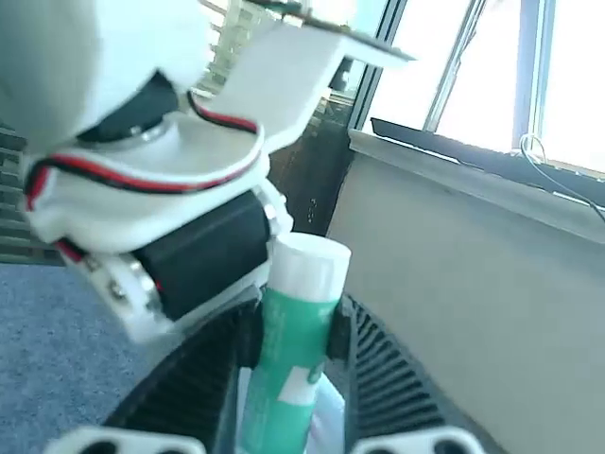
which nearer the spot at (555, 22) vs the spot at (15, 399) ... The spot at (15, 399)
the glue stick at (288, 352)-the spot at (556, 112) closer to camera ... The glue stick at (288, 352)
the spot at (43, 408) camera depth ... 310 mm
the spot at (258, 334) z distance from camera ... 116 mm
